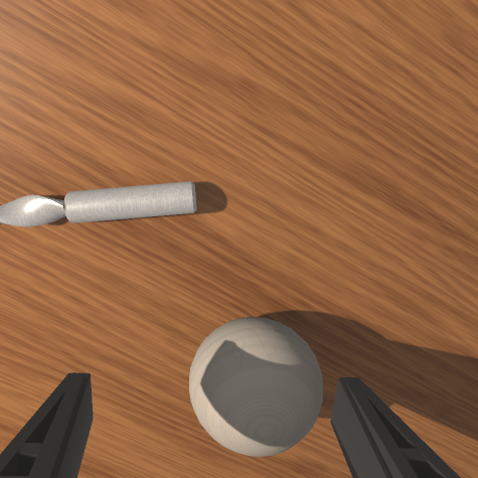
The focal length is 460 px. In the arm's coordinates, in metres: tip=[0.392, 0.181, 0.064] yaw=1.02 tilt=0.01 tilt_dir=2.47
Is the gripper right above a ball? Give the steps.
Ball: at (256, 386)
Where the gripper would land: (204, 290)
Offset right in the picture ~ 0.015 m
Offset up in the picture ~ -0.011 m
Picture right, in the arm's axes = (cos(yaw), sin(yaw)) = (cos(1.02), sin(1.02)) = (0.523, 0.852)
Picture up, in the arm's axes = (-sin(yaw), cos(yaw)) = (-0.852, 0.523)
Move = offset right * picture right + offset up * picture up = 0.015 * (0.523, 0.852) + (-0.011) * (-0.852, 0.523) = (0.017, 0.007) m
Goal = tip + move = (0.392, 0.181) + (0.017, 0.007) = (0.409, 0.188) m
Distance to move = sqrt(0.017**2 + 0.007**2) = 0.018 m
Lined up (within 0.02 m)? 0.018 < 0.02, so yes
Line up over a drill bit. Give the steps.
Drill bit: at (55, 209)
Where the gripper would land: (204, 290)
Offset right in the picture ~ -0.051 m
Offset up in the picture ~ 0.033 m
Picture right, in the arm's axes = (cos(yaw), sin(yaw)) = (cos(1.02), sin(1.02)) = (0.523, 0.852)
Picture up, in the arm's axes = (-sin(yaw), cos(yaw)) = (-0.852, 0.523)
Move = offset right * picture right + offset up * picture up = -0.051 * (0.523, 0.852) + 0.033 * (-0.852, 0.523) = (-0.055, -0.026) m
Goal = tip + move = (0.392, 0.181) + (-0.055, -0.026) = (0.337, 0.155) m
Distance to move = sqrt((-0.055)**2 + (-0.026)**2) = 0.061 m
Lined up before the move (within 0.02 m)? 0.061 >= 0.02, so no
